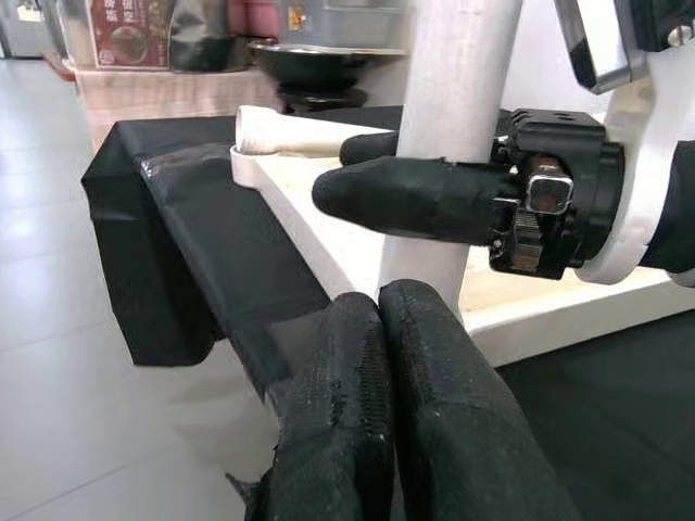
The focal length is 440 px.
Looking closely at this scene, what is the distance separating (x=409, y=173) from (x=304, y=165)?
11.96 inches

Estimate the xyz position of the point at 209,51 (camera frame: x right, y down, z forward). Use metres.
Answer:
(-0.381, -0.535, 1.126)

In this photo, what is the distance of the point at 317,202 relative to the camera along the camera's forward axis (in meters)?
0.165

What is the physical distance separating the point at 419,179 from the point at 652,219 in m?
0.073

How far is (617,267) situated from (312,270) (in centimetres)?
22.4

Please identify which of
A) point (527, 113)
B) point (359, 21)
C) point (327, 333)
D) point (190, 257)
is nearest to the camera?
point (327, 333)

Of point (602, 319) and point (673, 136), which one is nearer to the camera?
point (673, 136)

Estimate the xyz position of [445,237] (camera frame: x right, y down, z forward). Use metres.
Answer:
(0.031, -0.007, 0.154)

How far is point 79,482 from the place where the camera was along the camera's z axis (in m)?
0.801

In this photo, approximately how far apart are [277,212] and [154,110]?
878 millimetres

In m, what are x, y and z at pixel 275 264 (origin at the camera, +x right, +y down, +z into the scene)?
(-0.063, 0.005, 0.345)

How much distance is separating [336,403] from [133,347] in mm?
867

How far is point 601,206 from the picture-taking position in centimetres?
14.2

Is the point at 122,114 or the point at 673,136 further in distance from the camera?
the point at 122,114

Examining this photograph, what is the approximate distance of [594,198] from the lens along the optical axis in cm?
14.2

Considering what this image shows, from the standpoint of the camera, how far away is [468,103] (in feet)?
0.481

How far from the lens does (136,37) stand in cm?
103.1

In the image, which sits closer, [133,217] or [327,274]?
[327,274]

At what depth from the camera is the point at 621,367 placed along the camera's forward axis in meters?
0.273

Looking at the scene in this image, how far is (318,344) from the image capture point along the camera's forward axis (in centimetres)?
7.7

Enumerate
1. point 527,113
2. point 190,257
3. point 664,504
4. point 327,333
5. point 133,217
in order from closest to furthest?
point 327,333, point 527,113, point 664,504, point 190,257, point 133,217

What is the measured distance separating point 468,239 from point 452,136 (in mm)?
36

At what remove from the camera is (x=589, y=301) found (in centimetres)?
26.2
